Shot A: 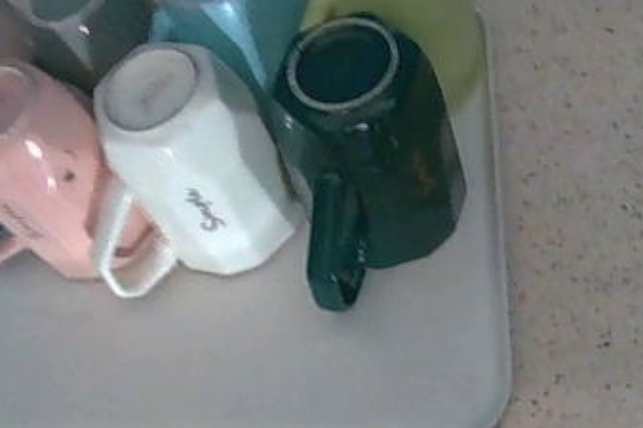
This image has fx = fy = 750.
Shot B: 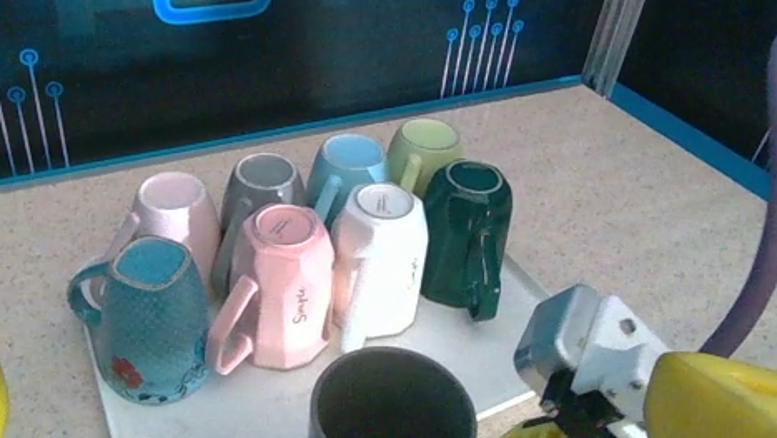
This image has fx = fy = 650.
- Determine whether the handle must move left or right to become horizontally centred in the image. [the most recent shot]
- Right
